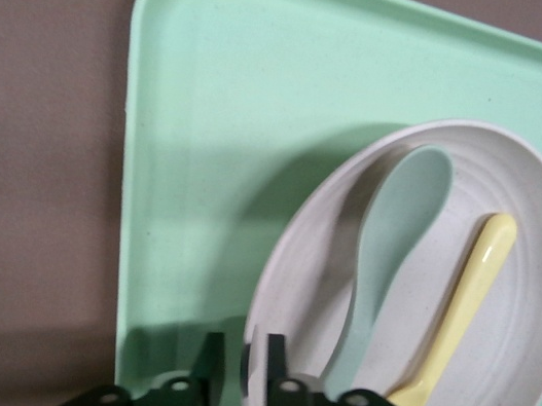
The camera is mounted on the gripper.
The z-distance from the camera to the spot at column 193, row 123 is 5.9 inches.
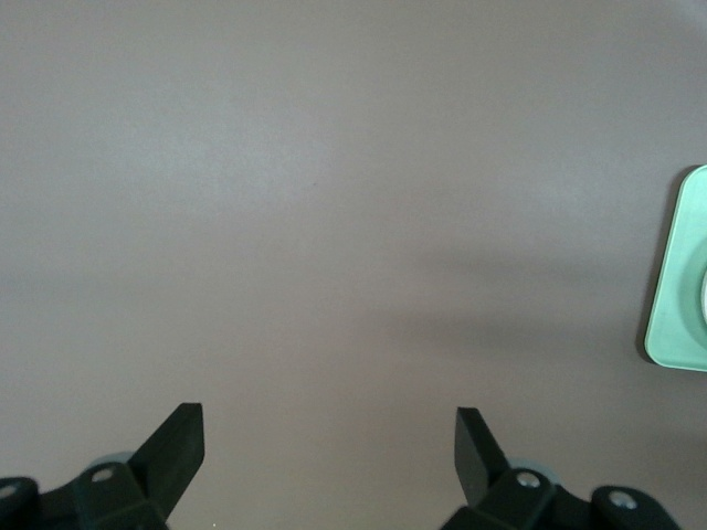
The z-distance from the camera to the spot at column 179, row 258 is 22.2 inches.
